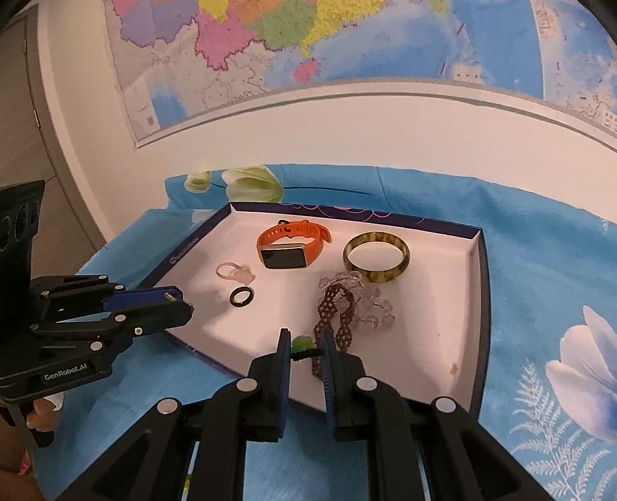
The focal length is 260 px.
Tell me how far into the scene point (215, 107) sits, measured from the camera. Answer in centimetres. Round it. Seen from the camera, point (215, 107) lies at a depth of 36 cm.
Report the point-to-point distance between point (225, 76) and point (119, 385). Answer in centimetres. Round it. distance from point (225, 76) to point (119, 385) is roughly 42 cm
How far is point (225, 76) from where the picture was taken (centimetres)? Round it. The photo places point (225, 76) at a depth of 31 cm.
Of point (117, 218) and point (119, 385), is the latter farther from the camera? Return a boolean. False
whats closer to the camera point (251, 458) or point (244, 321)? Depth-wise, of point (251, 458) and point (244, 321), the nearer is point (251, 458).
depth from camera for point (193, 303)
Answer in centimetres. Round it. The distance from the camera to point (193, 303) comes out to 23 cm.
